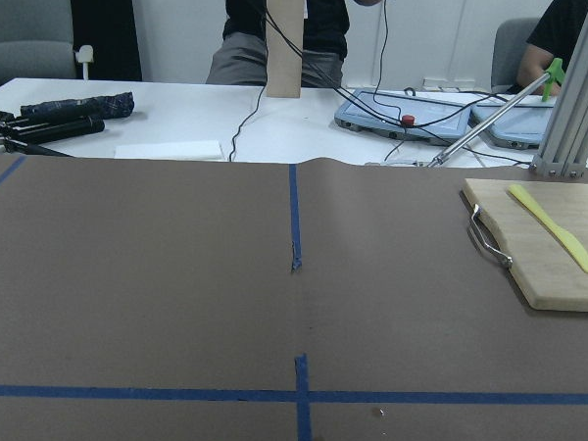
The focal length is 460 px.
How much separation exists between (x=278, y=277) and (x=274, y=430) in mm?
169

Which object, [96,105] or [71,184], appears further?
[96,105]

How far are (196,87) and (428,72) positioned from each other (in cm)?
165.2

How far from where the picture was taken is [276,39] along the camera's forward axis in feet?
3.790

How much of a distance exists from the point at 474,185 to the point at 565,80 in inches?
7.35

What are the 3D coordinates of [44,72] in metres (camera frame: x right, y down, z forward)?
(-1.140, -0.679, 2.059)

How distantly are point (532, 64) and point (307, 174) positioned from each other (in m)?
1.381

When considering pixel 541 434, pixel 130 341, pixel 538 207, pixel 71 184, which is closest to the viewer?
pixel 541 434

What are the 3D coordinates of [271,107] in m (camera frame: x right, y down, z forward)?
(-0.057, -0.292, 1.174)

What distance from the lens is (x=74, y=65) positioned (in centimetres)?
208.4

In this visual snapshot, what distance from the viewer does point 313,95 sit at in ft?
4.130

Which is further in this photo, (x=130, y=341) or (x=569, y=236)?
(x=569, y=236)

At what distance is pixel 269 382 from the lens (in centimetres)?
36.7

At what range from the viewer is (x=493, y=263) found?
509 millimetres

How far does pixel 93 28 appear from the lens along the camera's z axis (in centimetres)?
215.1

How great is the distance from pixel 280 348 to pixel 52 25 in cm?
221.0

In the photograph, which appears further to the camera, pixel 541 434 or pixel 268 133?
pixel 268 133

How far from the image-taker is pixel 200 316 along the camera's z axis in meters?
0.424

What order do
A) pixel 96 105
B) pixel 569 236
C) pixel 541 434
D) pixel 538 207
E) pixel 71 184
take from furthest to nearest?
1. pixel 96 105
2. pixel 71 184
3. pixel 538 207
4. pixel 569 236
5. pixel 541 434

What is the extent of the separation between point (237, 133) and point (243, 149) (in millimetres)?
81

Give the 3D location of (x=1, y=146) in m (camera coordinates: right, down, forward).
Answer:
(-0.569, -0.144, 0.874)

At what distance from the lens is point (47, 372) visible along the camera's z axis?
36.4 centimetres

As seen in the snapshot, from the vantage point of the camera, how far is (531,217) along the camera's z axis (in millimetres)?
556
